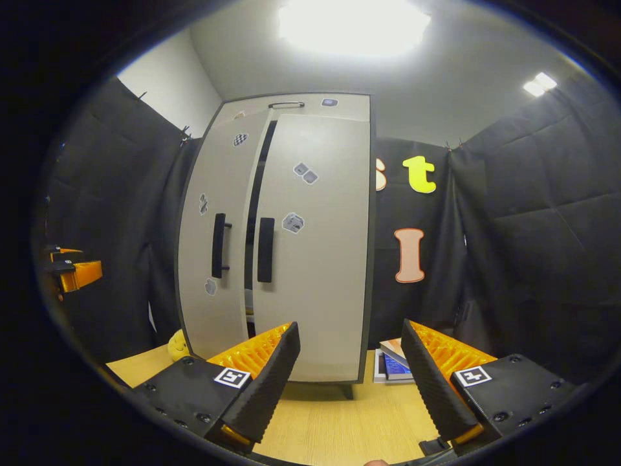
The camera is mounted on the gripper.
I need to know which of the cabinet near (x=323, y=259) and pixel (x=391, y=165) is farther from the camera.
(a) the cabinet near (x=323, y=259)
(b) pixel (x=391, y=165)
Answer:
(b) pixel (x=391, y=165)
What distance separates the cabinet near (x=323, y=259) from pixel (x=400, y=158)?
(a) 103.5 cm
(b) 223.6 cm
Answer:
(a) 103.5 cm
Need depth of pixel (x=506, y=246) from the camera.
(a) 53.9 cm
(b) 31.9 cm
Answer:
(a) 53.9 cm
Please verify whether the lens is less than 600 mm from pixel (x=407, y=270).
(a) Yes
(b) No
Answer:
(b) No
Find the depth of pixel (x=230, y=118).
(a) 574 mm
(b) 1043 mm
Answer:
(a) 574 mm
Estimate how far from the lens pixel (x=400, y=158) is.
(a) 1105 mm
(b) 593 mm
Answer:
(a) 1105 mm
